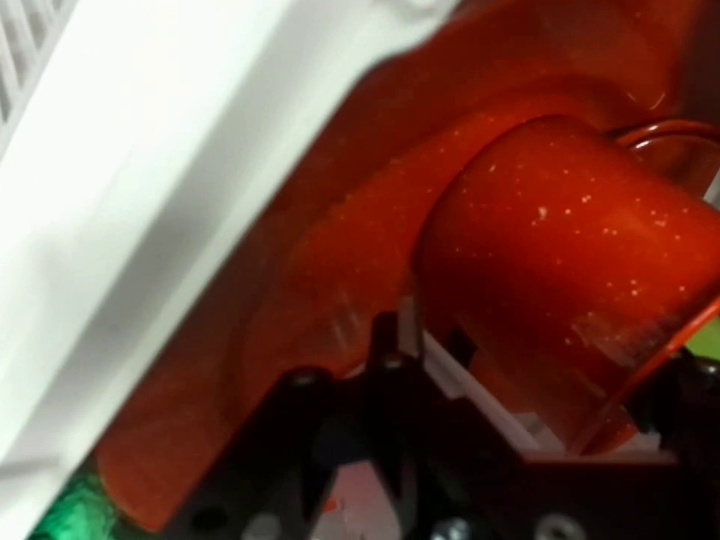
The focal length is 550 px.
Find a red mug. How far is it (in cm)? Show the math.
Pixel: (582, 263)
Opposite edges: (501, 136), (696, 331)
Size in the image = √((696 − 501)² + (331 − 136)²) = 276 px
Actual size ≈ 7.5 cm
Depth = focal length × actual size / size in the image = 550 × 7.5 / 276 = 14.9 cm
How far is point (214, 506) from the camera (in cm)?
8.3
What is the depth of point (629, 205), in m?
0.14
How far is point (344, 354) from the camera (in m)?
0.20
